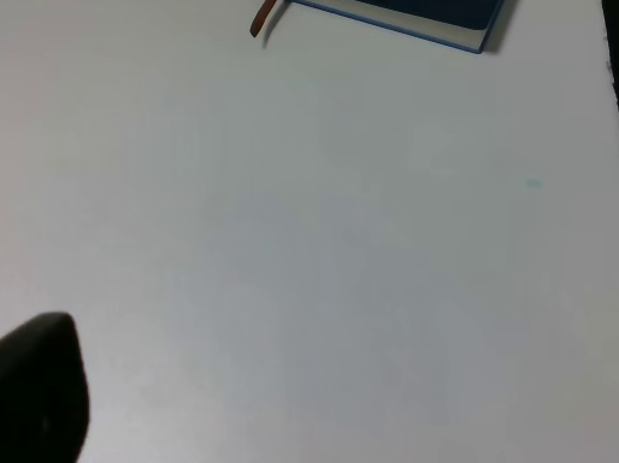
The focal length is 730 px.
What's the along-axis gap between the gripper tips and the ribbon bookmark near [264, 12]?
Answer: 36.5 centimetres
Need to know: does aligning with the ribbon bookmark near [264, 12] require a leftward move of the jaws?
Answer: yes
